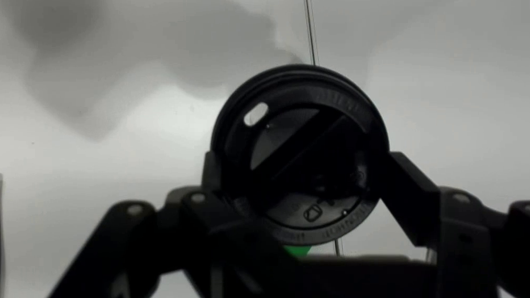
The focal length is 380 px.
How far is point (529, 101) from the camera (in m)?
0.399
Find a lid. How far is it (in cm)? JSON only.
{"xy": [306, 112], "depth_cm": 15.5}
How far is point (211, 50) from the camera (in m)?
0.326
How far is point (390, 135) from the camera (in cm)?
37.7
